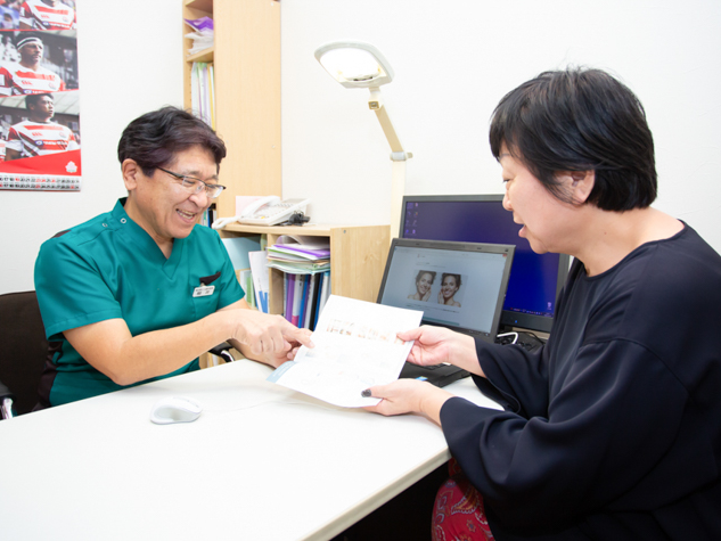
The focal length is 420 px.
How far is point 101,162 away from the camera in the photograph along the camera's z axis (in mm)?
2077

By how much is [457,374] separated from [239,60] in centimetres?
185

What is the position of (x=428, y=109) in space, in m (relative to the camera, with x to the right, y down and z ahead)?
(0.29, -0.68, 1.79)

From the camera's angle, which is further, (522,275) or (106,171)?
(106,171)

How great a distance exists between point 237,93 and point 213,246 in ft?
3.58

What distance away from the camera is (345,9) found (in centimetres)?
201

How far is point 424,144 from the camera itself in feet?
5.96

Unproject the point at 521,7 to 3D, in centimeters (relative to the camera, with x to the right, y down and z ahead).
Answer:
(58, -95, 153)

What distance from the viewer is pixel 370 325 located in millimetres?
1048

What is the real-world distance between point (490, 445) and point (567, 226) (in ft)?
1.35

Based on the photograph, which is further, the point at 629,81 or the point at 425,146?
the point at 425,146

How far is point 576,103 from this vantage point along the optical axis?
688mm

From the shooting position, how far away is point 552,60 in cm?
148

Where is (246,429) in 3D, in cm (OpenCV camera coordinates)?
(-22, 31, 83)

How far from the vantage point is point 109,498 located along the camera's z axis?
63cm

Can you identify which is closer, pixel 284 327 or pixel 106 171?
pixel 284 327

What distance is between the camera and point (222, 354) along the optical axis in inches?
56.1

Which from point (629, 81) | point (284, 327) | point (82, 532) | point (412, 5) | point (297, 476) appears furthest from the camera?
point (412, 5)

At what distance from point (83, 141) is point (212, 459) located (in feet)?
6.22

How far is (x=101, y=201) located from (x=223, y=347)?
123 cm

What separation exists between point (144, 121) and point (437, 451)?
1.09 m

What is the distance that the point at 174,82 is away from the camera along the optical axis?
7.55ft

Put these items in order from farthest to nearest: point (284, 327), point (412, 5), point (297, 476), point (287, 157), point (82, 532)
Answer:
point (287, 157), point (412, 5), point (284, 327), point (297, 476), point (82, 532)
